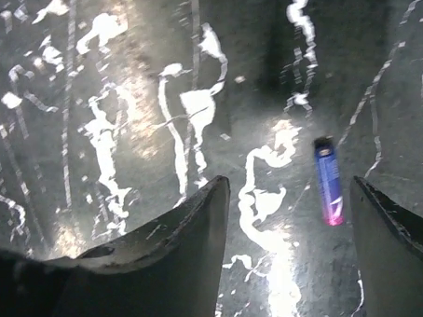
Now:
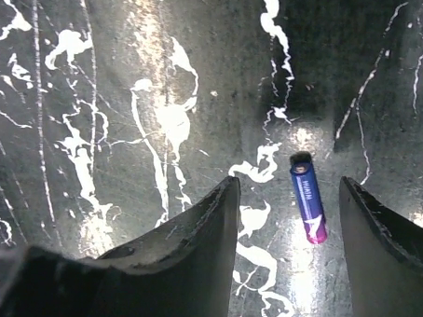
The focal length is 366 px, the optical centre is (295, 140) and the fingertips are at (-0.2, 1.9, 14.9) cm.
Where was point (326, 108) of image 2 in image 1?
[344, 95]
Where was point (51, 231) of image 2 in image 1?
[65, 217]
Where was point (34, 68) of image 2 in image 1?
[65, 51]
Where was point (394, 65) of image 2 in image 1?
[407, 56]
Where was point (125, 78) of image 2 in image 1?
[155, 63]
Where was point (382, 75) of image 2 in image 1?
[396, 65]
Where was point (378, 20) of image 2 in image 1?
[395, 13]
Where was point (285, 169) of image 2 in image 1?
[302, 154]
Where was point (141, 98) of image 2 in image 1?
[169, 82]
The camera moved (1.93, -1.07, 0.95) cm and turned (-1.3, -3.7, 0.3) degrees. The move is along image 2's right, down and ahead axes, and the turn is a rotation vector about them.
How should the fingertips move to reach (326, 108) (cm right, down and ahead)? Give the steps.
Match in image 1: (344, 95)
Lens distortion: small
Without the rotation = (344, 95) rotated by (1.3, 3.7, -0.3) degrees = (368, 86)
Disparity in x = 368 − 326 = 42 px
Pixels from centre = 368 − 295 = 73 px
Depth = (focal length × move right − pixels from centre × move ahead) ÷ disparity = (366 × 1.93 − 73 × 0.95) ÷ 42 = (706.38 − 69.35) ÷ 42 = 637.03 ÷ 42 = 15.2 cm
Right of the camera = (x − centre x) × depth ÷ focal length = (326 − 295) × 15.2 ÷ 366 = 1.3 cm
Down from the camera = (y − centre y) × depth ÷ focal length = (108 − 140) × 15.2 ÷ 366 = -1.3 cm
From the fingertips = (right, down, depth) − fingertips = (1.3, -1.3, 15.2) − (-0.2, 1.9, 14.9) = (1.5, -3.2, 0.3) cm
Would closing now pinch that exact spot? no
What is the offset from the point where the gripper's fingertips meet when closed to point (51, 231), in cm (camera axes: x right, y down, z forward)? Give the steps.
Match in image 1: (65, 217)
Lens distortion: small
Without the rotation = (65, 217) rotated by (1.3, 3.7, -0.3) degrees = (98, 207)
Disparity in x = 98 − 51 = 47 px
Pixels from centre = 98 − 295 = -197 px
Depth = (focal length × move right − pixels from centre × move ahead) ÷ disparity = (366 × 1.93 − (-197) × 0.95) ÷ 47 = (706.38 − (-187.15)) ÷ 47 = 893.53 ÷ 47 = 19.0 cm
Right of the camera ≈ -12.8 cm
Down from the camera ≈ 4.8 cm
From the fingertips = (right, down, depth) − fingertips = (-12.8, 4.8, 19.0) − (-0.2, 1.9, 14.9) = (-12.6, 2.9, 4.1) cm
Would closing now pinch that exact spot? no
